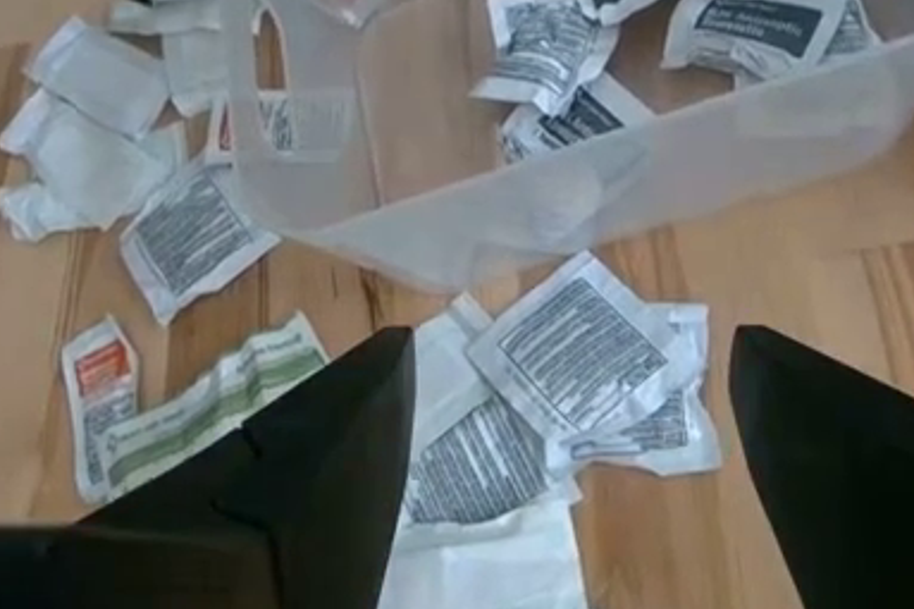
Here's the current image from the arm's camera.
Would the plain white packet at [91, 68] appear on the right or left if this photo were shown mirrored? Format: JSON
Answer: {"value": "right"}
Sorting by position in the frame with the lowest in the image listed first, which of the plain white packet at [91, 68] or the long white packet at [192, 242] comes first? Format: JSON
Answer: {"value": "the long white packet"}
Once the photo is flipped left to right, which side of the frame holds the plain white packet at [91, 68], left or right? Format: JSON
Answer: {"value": "right"}
